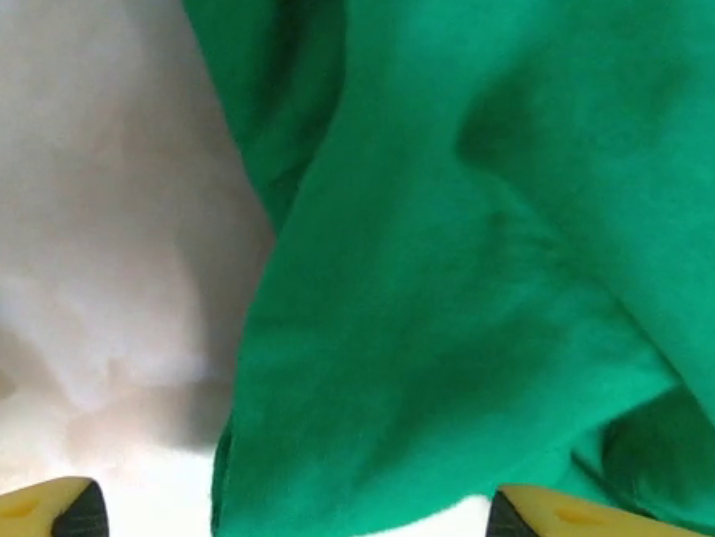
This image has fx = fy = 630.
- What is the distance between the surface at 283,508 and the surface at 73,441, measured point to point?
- 0.041 metres
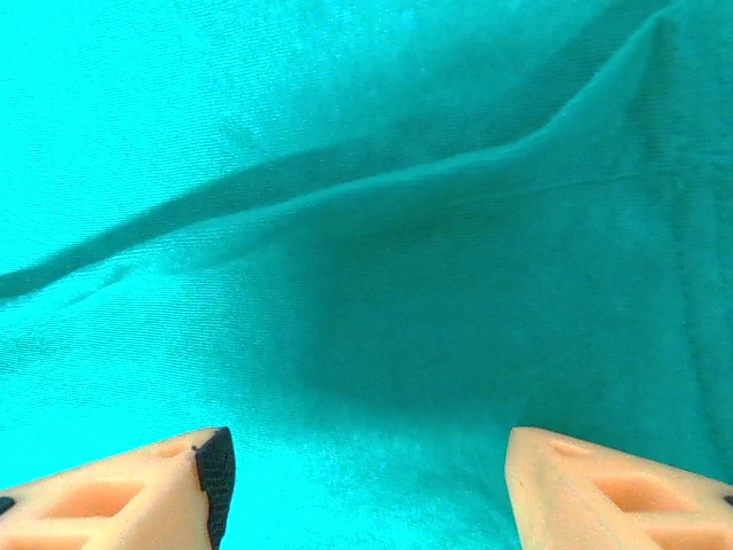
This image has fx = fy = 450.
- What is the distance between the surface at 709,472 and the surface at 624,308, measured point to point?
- 0.034 metres
